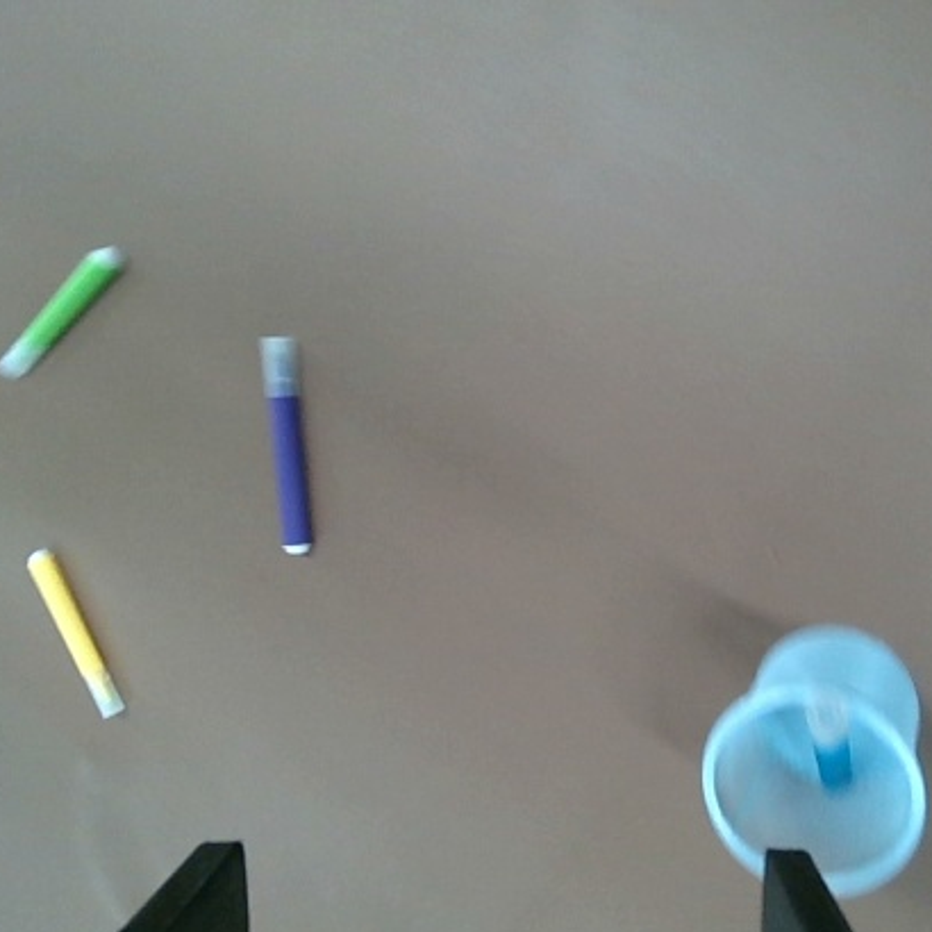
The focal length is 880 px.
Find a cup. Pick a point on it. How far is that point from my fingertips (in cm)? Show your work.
Where the fingertips would meet: at (513, 869), depth ~ 16.4 cm
Cup: at (862, 844), depth ~ 38.0 cm
Ahead = object depth - fingertip depth = 38.0 - 16.4 = 21.6 cm
Right of the fingertips ~ 13.7 cm
Down from the fingertips ~ 6.8 cm
Straight-line distance = sqrt(ahead**2 + right**2 + down**2) = sqrt(21.6**2 + 13.7**2 + 6.8**2) = 26.5 cm
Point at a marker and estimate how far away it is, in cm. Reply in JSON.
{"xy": [830, 751], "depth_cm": 43.9}
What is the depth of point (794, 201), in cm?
40.6
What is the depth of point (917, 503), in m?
0.412
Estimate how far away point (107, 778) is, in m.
0.676
